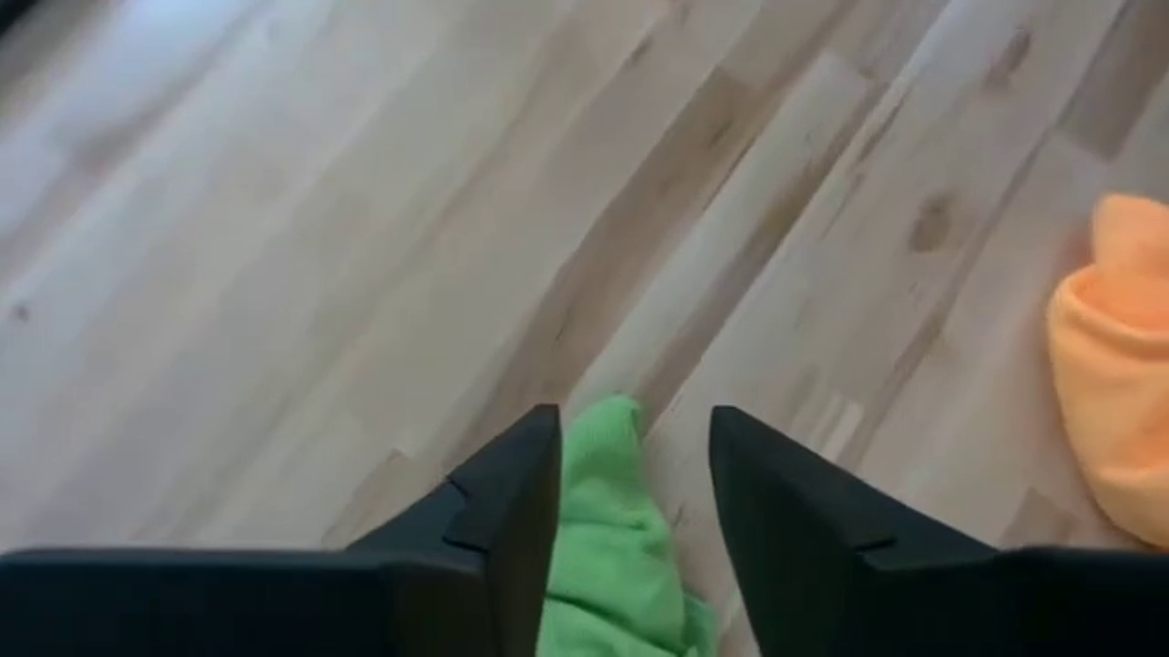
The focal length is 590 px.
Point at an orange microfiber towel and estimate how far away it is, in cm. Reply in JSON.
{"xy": [1109, 302], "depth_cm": 29.6}
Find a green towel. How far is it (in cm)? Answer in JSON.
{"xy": [623, 612], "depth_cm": 25.6}
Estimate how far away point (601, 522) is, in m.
0.27
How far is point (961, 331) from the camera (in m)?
0.33
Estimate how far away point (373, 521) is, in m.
0.29
